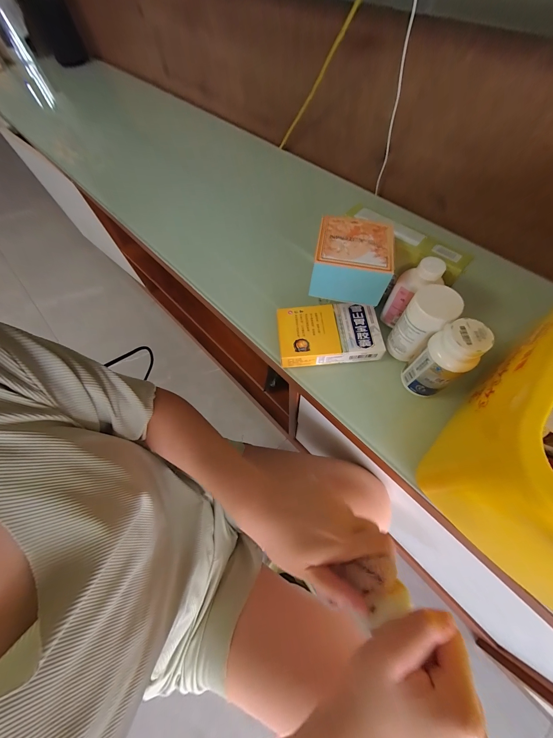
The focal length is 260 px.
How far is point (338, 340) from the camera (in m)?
0.34
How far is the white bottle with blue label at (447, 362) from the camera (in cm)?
28.3
